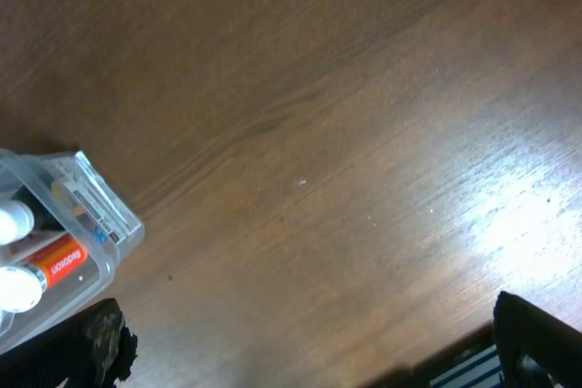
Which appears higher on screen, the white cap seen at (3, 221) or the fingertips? the white cap seen at (3, 221)
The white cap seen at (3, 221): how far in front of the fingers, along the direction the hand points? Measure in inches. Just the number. 5.8
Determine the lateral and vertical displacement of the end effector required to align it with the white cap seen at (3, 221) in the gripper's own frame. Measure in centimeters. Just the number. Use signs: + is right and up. [-20.7, -5.6]
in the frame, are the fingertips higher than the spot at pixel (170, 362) yes
